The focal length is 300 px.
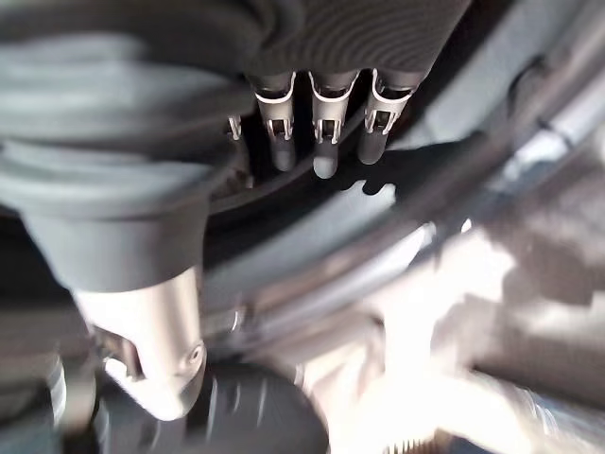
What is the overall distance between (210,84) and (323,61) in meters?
0.037

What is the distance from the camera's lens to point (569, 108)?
0.152m

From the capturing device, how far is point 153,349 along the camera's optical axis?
0.244 ft

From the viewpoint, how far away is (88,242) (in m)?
0.056

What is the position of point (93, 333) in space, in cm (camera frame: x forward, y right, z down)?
(7.2, -4.7, 2.2)

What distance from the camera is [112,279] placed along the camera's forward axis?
62 millimetres

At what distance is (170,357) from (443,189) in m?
0.174

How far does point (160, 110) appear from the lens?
0.149 ft

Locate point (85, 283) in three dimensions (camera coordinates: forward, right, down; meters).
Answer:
(0.062, -0.042, 0.009)

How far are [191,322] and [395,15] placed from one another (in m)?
0.085

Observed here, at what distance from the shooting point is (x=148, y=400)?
84 millimetres

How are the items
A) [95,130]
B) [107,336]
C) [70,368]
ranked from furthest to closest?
1. [70,368]
2. [107,336]
3. [95,130]

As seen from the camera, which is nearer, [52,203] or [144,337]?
[52,203]

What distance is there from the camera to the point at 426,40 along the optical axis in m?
0.071

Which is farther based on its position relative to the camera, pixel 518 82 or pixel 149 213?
pixel 518 82

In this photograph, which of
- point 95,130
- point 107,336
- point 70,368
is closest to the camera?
point 95,130

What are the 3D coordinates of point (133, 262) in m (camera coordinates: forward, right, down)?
(0.061, -0.031, 0.004)

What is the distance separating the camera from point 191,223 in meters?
0.064

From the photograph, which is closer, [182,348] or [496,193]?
[182,348]

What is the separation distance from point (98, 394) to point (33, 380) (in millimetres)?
27

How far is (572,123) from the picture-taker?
0.154m

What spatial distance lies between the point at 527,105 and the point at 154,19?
0.193m

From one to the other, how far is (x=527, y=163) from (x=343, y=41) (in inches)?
6.14
